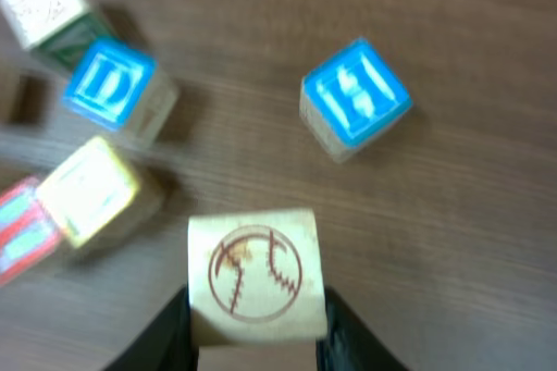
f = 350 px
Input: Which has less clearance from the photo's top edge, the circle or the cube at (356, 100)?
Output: The cube
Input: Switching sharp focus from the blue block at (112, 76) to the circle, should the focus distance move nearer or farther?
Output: Nearer
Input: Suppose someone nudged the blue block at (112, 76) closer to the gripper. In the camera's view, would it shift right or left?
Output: Right
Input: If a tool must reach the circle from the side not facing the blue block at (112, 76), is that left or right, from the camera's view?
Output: Right
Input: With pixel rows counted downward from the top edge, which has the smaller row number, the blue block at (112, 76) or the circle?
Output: The blue block
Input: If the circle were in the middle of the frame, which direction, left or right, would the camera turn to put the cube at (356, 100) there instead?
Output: Right
